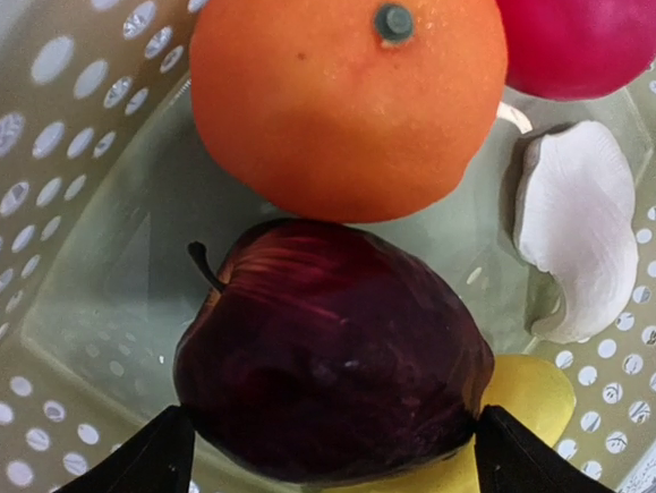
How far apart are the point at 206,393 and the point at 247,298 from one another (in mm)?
24

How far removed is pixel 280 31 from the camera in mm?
56

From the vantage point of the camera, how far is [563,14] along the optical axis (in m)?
0.070

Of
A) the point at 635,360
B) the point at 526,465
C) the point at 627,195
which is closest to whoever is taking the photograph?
the point at 526,465

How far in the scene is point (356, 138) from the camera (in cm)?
6.4

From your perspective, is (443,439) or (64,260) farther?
(64,260)

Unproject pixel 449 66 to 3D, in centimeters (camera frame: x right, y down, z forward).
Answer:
(2.1, -3.1, 6.0)

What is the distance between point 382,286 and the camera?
7.9cm

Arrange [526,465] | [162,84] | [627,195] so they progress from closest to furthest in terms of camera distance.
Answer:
[526,465]
[162,84]
[627,195]

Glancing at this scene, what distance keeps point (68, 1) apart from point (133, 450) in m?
0.084

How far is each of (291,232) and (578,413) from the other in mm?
142

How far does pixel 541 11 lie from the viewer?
0.072m

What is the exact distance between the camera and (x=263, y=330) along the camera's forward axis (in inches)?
2.90

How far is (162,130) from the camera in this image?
0.366ft

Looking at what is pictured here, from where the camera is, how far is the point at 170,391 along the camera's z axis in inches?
5.26

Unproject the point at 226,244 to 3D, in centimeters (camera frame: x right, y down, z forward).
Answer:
(-3.4, -0.1, 12.5)

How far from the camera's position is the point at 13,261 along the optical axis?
7.7cm

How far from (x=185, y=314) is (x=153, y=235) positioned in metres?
0.030

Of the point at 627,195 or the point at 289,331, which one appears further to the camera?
the point at 627,195

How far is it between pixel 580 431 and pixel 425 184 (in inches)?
5.23

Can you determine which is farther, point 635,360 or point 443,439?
point 635,360

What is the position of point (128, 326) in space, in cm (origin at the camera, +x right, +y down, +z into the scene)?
(-7.1, 2.9, 12.4)

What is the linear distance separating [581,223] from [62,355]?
20.7 centimetres
